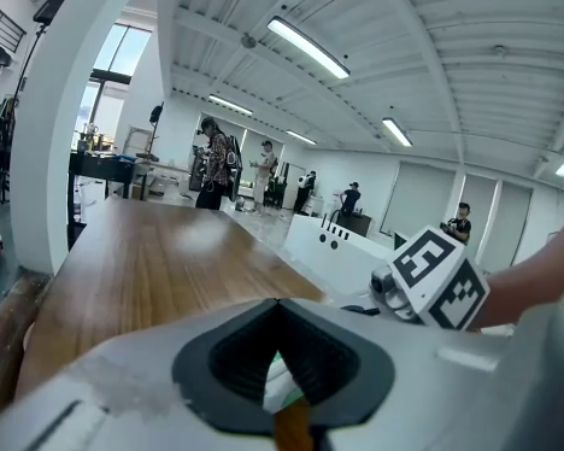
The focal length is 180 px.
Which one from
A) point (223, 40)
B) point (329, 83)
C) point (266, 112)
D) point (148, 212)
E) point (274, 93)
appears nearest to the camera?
point (148, 212)

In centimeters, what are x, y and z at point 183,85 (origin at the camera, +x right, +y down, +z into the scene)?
(-247.2, -351.8, 342.8)

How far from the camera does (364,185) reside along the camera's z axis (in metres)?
4.68

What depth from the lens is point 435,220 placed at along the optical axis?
3.57 meters

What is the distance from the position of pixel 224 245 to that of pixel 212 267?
5.97 inches

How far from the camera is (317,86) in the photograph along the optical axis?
2470 mm

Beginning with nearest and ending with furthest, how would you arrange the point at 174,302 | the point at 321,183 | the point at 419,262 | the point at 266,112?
the point at 419,262, the point at 174,302, the point at 266,112, the point at 321,183

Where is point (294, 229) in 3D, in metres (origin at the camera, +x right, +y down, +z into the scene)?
(0.191, 0.066, 2.749)

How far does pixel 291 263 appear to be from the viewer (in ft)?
8.17

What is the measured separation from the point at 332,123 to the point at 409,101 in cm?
210.6

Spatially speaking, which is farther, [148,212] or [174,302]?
[148,212]

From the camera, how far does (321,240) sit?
2.38 m

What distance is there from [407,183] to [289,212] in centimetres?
314.5

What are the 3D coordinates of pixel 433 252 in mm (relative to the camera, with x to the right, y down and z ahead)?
(132, 27, 136)

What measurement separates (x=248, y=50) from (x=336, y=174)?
394.2 cm

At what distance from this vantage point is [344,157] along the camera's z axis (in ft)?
16.11

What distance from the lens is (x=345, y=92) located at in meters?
2.58

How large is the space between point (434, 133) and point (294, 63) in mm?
2907

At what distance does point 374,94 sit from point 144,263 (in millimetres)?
3518

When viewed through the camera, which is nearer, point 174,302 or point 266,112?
point 174,302

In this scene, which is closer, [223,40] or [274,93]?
[223,40]

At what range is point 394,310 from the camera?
5.82 inches

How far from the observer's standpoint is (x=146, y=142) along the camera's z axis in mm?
4004
